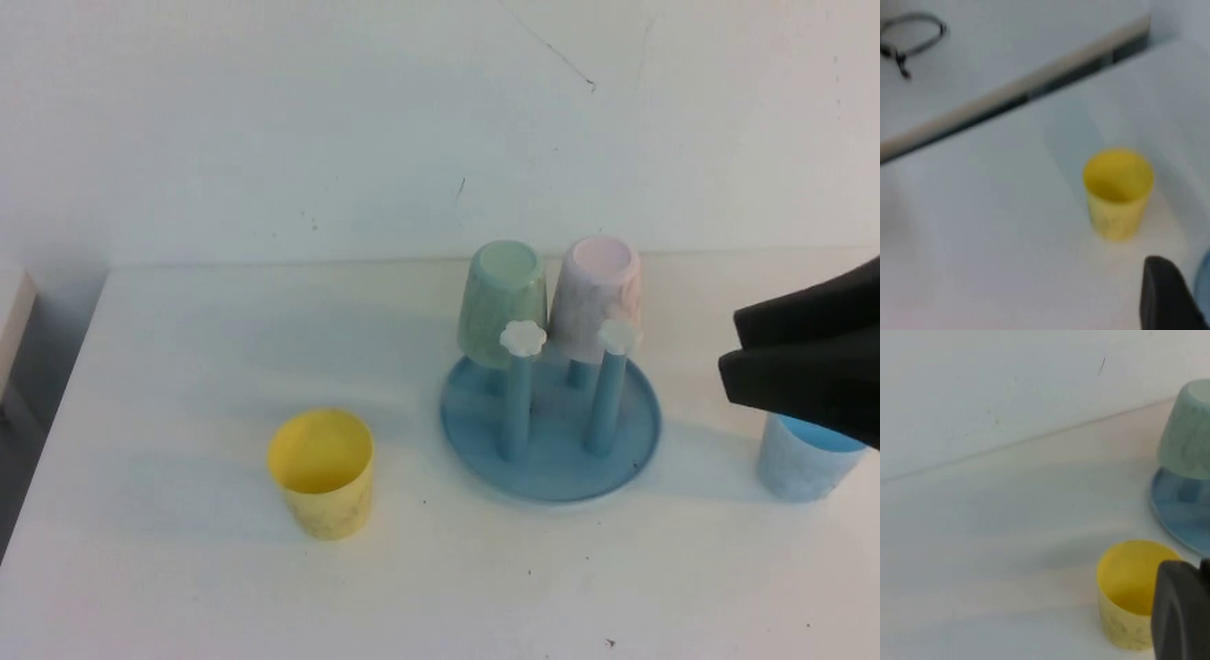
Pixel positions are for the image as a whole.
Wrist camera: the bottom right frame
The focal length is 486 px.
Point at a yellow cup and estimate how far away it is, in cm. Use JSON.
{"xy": [1133, 594], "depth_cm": 48.2}
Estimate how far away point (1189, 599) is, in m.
0.09
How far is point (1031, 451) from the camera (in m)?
0.68
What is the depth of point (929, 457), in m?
0.66
